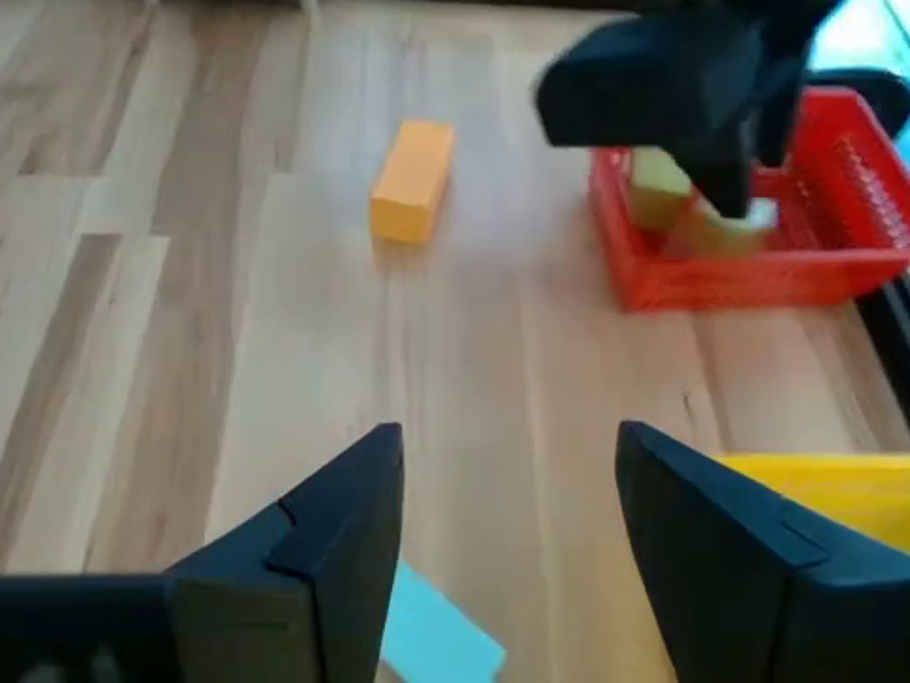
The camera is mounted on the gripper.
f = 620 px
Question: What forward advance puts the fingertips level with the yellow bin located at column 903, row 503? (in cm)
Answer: Looking down the gripper's axis, the fingertips are behind the yellow bin located at column 903, row 503 by 11.7 centimetres.

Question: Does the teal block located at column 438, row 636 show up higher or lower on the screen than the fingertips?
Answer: The teal block located at column 438, row 636 is lower in the camera image.

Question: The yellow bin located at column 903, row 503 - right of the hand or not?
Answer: Yes

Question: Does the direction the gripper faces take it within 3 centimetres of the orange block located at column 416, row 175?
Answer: No

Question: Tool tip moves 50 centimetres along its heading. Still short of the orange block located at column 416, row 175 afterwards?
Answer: No

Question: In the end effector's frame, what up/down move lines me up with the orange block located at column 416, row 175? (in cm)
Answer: The TCP, moving up or down in the gripper's frame to center on the orange block located at column 416, row 175, needs to go 2.7 centimetres up.

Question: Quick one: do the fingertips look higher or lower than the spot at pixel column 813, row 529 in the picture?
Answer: The fingertips are higher in the picture.

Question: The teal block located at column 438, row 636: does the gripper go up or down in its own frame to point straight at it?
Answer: In the gripper frame, the vertical direction toward the teal block located at column 438, row 636 is down.

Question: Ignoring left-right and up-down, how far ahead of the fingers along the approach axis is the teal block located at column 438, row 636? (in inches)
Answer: The axial distance from the jaws to the teal block located at column 438, row 636 is 2.8 inches.

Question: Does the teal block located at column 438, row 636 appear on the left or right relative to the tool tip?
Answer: Relative to the end effector, the teal block located at column 438, row 636 falls on the left.

